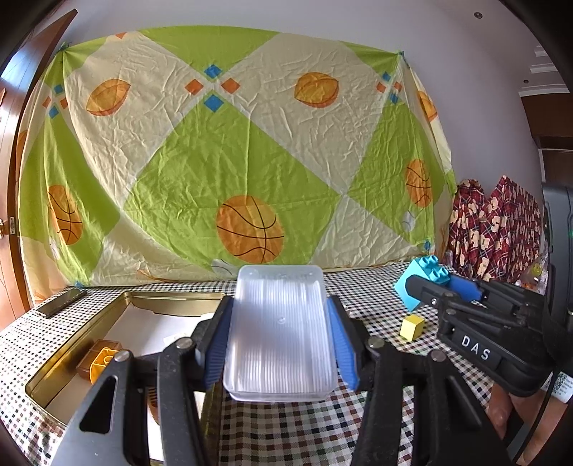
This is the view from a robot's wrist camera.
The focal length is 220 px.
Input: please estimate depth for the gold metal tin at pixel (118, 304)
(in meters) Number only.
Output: 0.283
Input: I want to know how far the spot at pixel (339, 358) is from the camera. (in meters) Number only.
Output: 0.087
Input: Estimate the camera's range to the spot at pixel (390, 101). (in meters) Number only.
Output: 0.526
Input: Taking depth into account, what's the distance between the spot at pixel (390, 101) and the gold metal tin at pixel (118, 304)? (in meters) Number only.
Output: 0.874
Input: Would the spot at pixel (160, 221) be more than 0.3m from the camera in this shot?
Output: yes
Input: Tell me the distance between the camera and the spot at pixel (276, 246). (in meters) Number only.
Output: 0.512
